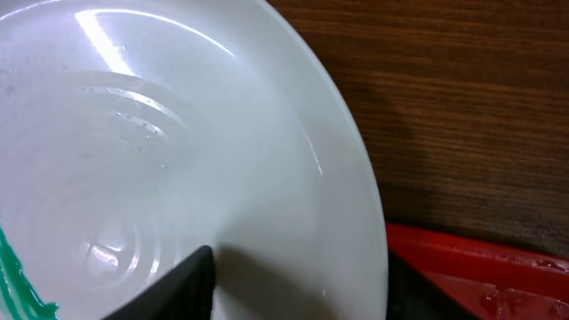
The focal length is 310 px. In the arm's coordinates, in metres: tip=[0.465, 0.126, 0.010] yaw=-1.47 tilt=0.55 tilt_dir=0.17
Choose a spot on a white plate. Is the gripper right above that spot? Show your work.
White plate: pixel (179, 144)
Where the gripper would land: (294, 260)
Error right in the picture ≈ -0.040 m
Error up in the picture ≈ 0.036 m
Picture right, in the arm's axes = (cos(yaw), sin(yaw)) = (cos(-1.47), sin(-1.47)) = (0.101, -0.995)
Picture up, in the arm's axes = (-sin(yaw), cos(yaw)) = (0.995, 0.101)
Move = error right × picture right + error up × picture up = -0.040 × (0.101, -0.995) + 0.036 × (0.995, 0.101) = (0.032, 0.043) m
Target = tip + move = (0.465, 0.126) + (0.032, 0.043) = (0.497, 0.169) m
Length of the move = √(0.032² + 0.043²) = 0.054 m
Lined up (within 0.02 m)? 0.054 ≥ 0.02, so no
